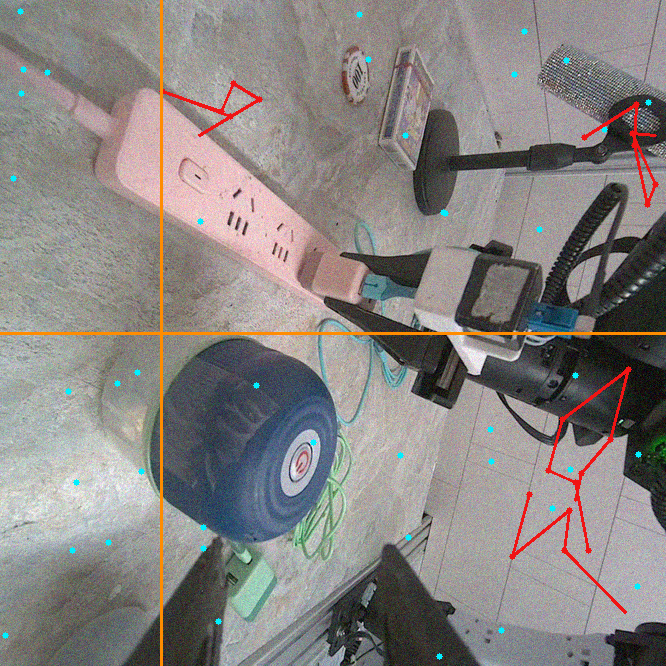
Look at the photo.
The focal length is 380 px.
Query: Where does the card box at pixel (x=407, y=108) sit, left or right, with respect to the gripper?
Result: right
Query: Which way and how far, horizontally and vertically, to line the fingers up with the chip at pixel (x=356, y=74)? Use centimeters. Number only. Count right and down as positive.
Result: (4.6, -13.0)
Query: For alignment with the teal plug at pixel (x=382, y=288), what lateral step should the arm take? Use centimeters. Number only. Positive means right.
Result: 5.7
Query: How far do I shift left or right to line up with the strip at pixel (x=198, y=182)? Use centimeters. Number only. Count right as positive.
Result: -5.5
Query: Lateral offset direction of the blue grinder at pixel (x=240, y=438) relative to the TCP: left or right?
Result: left
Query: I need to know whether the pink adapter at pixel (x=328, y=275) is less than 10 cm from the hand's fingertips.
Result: no
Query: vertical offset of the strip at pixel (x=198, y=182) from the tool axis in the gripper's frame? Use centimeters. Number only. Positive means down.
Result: -6.7
